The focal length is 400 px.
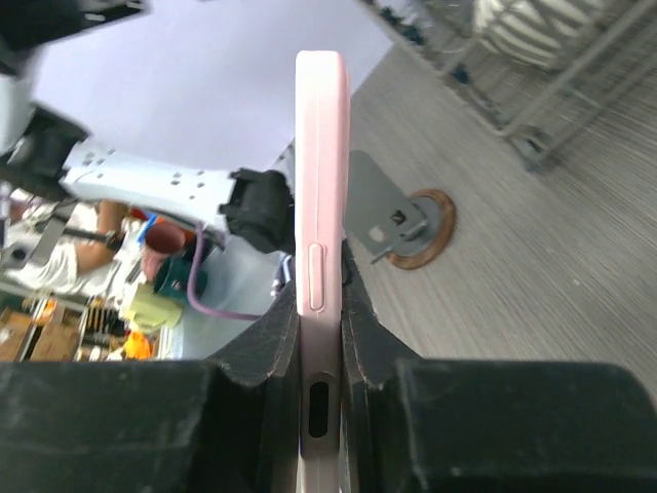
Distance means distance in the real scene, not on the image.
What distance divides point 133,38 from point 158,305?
0.480m

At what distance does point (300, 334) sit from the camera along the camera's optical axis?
102 millimetres

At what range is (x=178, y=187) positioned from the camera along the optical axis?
1.547 ft

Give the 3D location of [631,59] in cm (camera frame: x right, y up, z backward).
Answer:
(24.6, 15.2, -32.5)

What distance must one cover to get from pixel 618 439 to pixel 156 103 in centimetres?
78.7

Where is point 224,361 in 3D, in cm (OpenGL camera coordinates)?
(-2.0, -2.2, -7.7)

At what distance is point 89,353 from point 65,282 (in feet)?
5.348

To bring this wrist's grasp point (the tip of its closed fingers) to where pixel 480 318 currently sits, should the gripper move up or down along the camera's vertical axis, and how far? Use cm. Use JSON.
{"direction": "down", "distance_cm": 4.3}

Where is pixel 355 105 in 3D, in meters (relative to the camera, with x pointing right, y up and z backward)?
(0.042, 0.234, -0.668)

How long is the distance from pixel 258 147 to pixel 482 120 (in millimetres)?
575

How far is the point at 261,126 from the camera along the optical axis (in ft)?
2.505

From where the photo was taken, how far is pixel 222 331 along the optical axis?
69.0 centimetres

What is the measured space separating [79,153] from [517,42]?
0.466m

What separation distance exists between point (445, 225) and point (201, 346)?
1.712 ft

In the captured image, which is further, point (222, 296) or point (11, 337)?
point (11, 337)

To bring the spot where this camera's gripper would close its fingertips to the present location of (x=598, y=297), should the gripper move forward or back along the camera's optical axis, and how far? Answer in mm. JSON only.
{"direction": "forward", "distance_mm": 126}

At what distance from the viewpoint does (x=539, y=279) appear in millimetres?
312

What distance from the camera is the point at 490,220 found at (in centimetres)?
37.1

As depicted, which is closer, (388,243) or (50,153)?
(388,243)

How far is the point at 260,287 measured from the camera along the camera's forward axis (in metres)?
0.673

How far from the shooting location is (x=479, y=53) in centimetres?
47.2

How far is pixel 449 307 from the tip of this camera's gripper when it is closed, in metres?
0.248

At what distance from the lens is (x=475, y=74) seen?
1.525ft

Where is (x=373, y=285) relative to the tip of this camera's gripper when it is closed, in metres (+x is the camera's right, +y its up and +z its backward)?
(0.052, -0.026, -0.309)

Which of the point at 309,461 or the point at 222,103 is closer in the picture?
the point at 309,461

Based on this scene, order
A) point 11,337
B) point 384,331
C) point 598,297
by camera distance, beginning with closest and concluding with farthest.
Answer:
point 384,331 → point 598,297 → point 11,337

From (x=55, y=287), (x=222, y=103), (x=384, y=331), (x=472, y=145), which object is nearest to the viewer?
(x=384, y=331)
